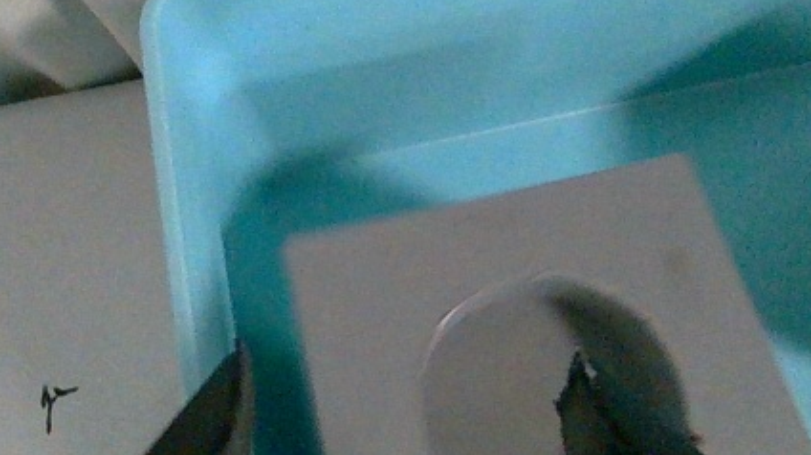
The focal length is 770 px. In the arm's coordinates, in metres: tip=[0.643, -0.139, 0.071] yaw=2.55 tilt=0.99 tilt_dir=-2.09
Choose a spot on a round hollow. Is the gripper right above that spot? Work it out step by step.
Round hollow: pixel (504, 348)
Going straight down, the gripper lands at: (389, 429)
Gap right in the picture ≈ 0.023 m
Gap up in the picture ≈ 0.016 m
Picture right, in the arm's axes = (cos(yaw), sin(yaw)) = (cos(2.55), sin(2.55)) = (-0.830, 0.558)
Picture up, in the arm's axes = (-sin(yaw), cos(yaw)) = (-0.558, -0.830)
Move = gap right · picture right + gap up · picture up = 0.023 · (-0.830, 0.558) + 0.016 · (-0.558, -0.830) = (-0.028, 0.000) m
Target = tip + move = (0.643, -0.139) + (-0.028, 0.000) = (0.615, -0.139) m
Distance to move = √((-0.028)² + 0.000²) = 0.028 m
Lined up (within 0.02 m)? 0.028 ≥ 0.02, so no
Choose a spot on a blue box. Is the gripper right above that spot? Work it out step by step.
Blue box: pixel (729, 10)
Going straight down, the gripper lands at: (389, 429)
Gap right in the picture ≈ 0.102 m
Gap up in the picture ≈ 0.123 m
Picture right, in the arm's axes = (cos(yaw), sin(yaw)) = (cos(2.55), sin(2.55)) = (-0.830, 0.558)
Picture up, in the arm's axes = (-sin(yaw), cos(yaw)) = (-0.558, -0.830)
Move = gap right · picture right + gap up · picture up = 0.102 · (-0.830, 0.558) + 0.123 · (-0.558, -0.830) = (-0.153, -0.045) m
Target = tip + move = (0.643, -0.139) + (-0.153, -0.045) = (0.490, -0.184) m
Distance to move = √((-0.153)² + (-0.045)²) = 0.159 m
Lined up (within 0.02 m)? 0.159 ≥ 0.02, so no
